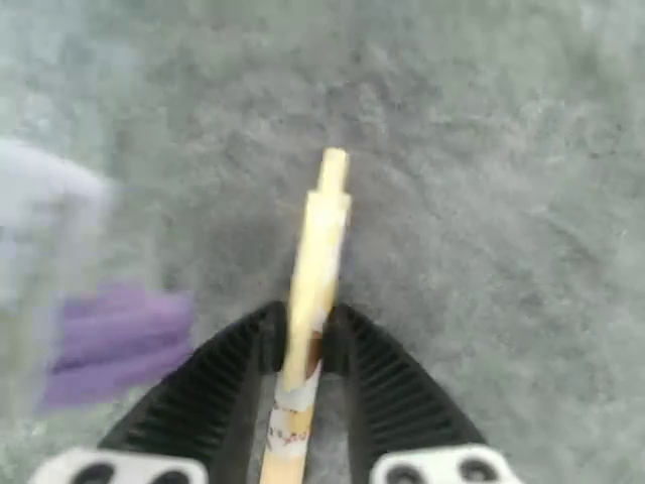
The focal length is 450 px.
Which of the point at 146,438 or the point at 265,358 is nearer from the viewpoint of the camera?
the point at 146,438

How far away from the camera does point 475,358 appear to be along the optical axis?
120 millimetres

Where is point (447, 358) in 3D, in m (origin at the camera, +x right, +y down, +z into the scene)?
(0.030, 0.031, 0.120)

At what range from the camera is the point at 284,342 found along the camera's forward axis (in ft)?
0.376

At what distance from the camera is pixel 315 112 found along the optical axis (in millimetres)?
120

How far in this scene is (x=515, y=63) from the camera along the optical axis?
0.385 feet

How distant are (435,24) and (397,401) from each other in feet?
0.306

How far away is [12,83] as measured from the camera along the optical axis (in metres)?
0.124

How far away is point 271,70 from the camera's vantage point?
0.394 feet

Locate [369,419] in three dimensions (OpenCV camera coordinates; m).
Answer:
(0.007, 0.034, 0.088)

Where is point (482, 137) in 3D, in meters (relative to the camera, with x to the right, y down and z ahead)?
(0.039, -0.027, 0.118)

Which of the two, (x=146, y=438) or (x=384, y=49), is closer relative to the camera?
(x=146, y=438)

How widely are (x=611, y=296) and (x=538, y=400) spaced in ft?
0.108

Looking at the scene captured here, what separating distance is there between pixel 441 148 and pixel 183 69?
7.1cm

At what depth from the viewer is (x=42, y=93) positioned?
123 millimetres

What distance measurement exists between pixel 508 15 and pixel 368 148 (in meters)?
0.049

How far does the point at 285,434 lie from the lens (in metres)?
0.114

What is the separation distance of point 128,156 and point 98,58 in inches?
1.08

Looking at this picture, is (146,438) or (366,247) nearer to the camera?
(146,438)

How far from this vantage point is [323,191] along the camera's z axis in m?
0.116

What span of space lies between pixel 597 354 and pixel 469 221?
0.048 m
